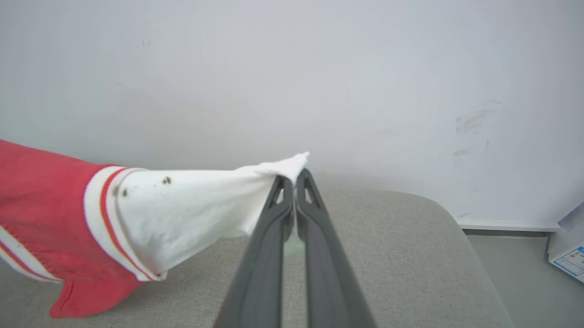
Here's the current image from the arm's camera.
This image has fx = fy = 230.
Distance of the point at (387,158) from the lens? ~60.4 centimeters
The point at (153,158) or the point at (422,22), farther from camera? The point at (153,158)
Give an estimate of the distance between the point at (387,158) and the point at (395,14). ~34.0 centimeters
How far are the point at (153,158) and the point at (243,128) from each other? ~30.6 centimeters
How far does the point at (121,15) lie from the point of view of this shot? ~41.7 centimeters
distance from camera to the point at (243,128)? ~56.7 centimeters
